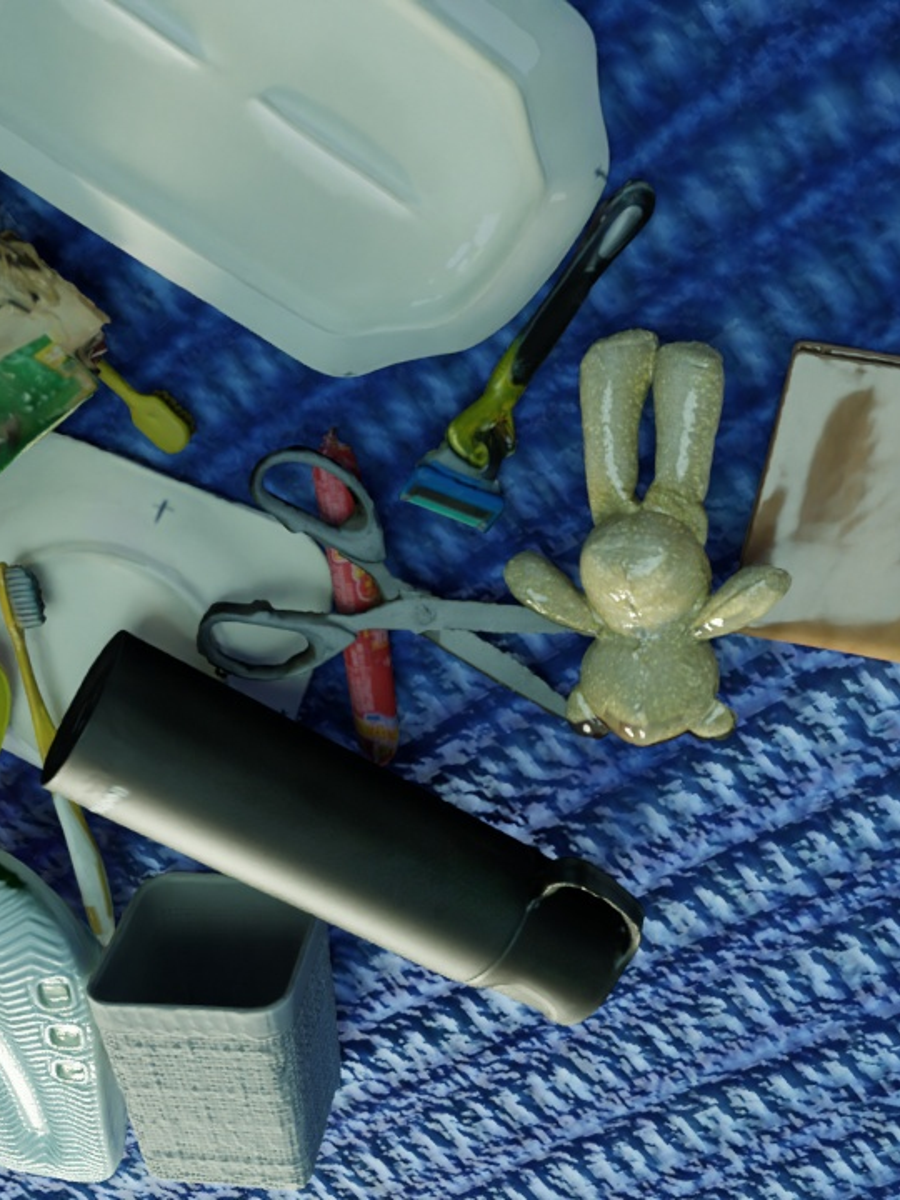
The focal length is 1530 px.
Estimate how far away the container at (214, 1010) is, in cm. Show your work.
Opposite edges: (214, 873), (214, 1184)
Physical size across the view: about 14.0 cm
Size in the image = 1184 - 873 = 311 px
Depth = focal length * physical size / size in the image = 1530 * 14.0 / 311 = 68.9 cm
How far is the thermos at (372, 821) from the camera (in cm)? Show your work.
Opposite edges: (69, 704), (619, 977)
Physical size across the view: about 24.5 cm
Size in the image = sqrt((619 - 69)^2 + (977 - 704)^2) = 614 px
Depth = focal length * physical size / size in the image = 1530 * 24.5 / 614 = 61.1 cm
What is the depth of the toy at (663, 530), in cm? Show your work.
Opposite edges: (647, 330), (647, 746)
Physical size across the view: about 15.4 cm
Size in the image = 746 - 330 = 416 px
Depth = focal length * physical size / size in the image = 1530 * 15.4 / 416 = 56.6 cm
